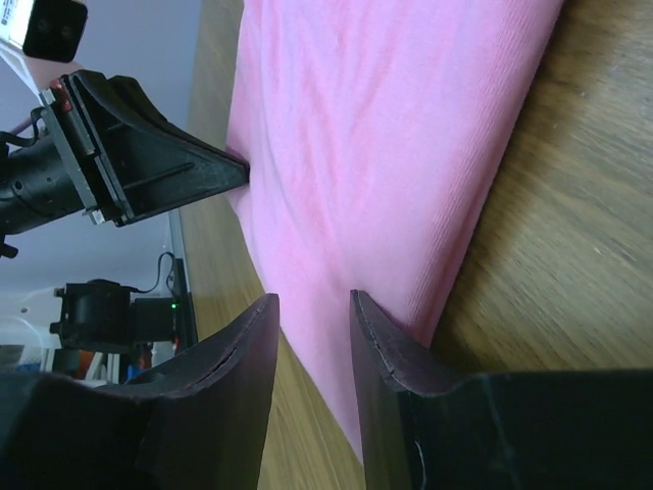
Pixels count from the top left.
> Is the pink cloth seen at (374, 107) left or right of the gripper, and by how much?
Measured left/right from the fingertips, the pink cloth seen at (374, 107) sits 2.0 cm right.
> Would moving the gripper 2 cm in its pointing direction leave it still before the pink cloth seen at (374, 107)?
yep
